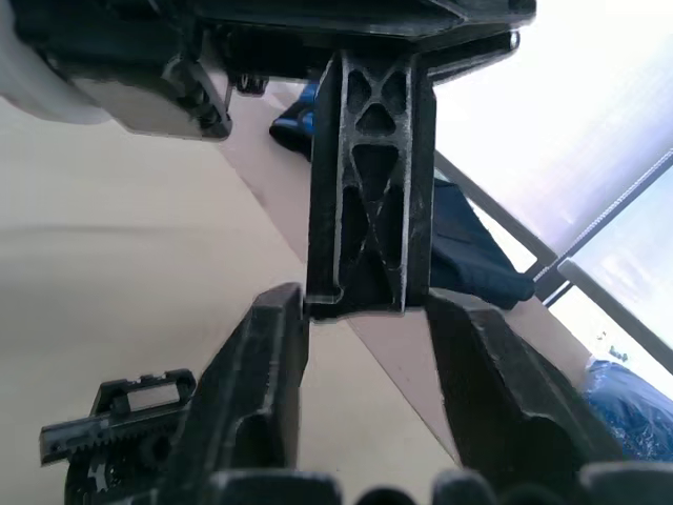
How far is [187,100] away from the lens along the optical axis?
0.295 feet

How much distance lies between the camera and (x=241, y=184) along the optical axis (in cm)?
45.3

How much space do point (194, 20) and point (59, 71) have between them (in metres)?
0.033

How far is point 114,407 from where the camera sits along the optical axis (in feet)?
0.487

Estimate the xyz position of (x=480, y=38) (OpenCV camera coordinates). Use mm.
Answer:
(32, -49, 95)

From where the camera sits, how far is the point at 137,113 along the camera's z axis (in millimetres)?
100

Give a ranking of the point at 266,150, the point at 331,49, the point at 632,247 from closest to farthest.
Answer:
the point at 331,49
the point at 266,150
the point at 632,247

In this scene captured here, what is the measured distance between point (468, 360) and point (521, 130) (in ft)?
2.797

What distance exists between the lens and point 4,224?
10.18 inches

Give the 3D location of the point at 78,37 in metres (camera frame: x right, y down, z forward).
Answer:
(-0.052, -0.042, 0.081)

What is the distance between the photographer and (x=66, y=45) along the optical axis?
3.20 inches

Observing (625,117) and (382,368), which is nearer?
(382,368)

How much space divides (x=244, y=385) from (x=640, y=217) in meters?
0.847

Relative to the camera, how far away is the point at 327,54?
0.307ft

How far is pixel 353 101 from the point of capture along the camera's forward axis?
91 millimetres

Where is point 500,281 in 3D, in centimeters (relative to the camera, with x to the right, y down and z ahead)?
(20.1, 4.1, 52.2)

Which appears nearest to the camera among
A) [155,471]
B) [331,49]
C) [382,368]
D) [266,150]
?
[331,49]

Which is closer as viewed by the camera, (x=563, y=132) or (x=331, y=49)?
(x=331, y=49)

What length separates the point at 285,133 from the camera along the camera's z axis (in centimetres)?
57.9

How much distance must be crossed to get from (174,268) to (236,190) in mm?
152

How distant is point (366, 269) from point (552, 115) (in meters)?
0.847

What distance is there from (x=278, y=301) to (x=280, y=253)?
31.2 centimetres
